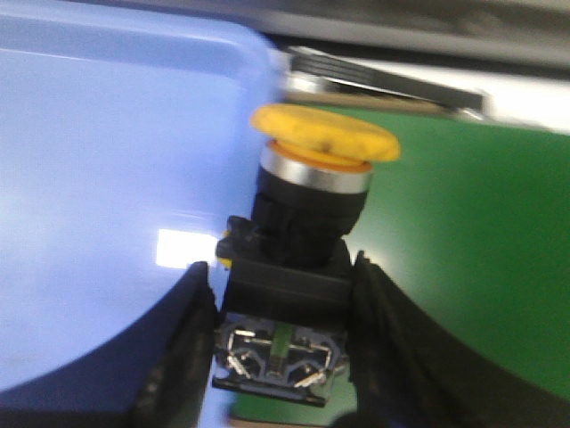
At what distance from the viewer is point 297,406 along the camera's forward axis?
19.5 centimetres

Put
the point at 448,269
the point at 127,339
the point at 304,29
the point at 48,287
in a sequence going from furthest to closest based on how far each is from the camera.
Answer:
the point at 48,287 → the point at 304,29 → the point at 448,269 → the point at 127,339

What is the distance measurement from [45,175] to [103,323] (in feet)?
0.314

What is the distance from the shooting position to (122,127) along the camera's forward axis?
27.2cm

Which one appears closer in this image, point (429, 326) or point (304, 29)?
point (429, 326)

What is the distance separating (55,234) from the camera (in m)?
0.264

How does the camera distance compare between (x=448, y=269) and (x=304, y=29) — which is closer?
(x=448, y=269)

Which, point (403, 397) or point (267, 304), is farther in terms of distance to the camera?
point (267, 304)

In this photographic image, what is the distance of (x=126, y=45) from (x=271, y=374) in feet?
0.713

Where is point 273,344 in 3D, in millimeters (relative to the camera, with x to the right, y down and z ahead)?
(-3, 38, 110)

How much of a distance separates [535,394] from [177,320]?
2.48 inches

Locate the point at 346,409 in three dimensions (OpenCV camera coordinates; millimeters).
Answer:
(27, 96, 197)

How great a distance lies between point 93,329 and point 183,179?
103 millimetres

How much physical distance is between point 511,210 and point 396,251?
6.0 cm

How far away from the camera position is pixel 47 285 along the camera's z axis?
0.859ft

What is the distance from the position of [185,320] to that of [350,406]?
0.451 ft

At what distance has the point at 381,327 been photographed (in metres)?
0.093

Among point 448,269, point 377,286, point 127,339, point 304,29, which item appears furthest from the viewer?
point 304,29

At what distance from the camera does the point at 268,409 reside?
194 millimetres

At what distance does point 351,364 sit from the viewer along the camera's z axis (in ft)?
0.365

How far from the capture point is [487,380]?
2.77 inches

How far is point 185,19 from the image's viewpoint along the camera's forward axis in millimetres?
251

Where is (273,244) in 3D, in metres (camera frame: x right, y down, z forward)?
(-0.003, 0.013, 0.108)
